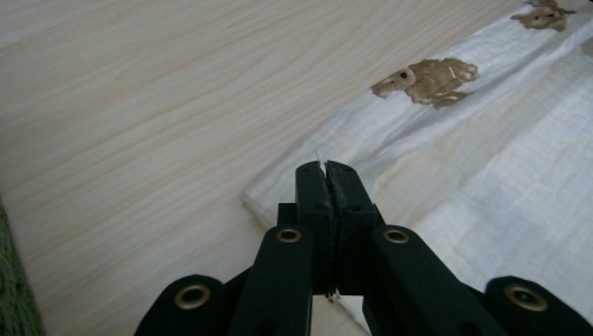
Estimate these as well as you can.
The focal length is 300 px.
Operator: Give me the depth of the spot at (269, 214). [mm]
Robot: Depth: 177 millimetres.
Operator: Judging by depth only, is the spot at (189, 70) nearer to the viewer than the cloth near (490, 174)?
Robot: No
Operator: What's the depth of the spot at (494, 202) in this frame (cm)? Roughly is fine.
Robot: Looks like 18 centimetres.
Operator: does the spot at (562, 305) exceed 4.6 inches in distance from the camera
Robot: No
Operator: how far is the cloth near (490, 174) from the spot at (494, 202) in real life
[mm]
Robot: Roughly 20 millimetres.
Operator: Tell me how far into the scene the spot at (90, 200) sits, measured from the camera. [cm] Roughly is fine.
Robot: 18 centimetres, roughly.
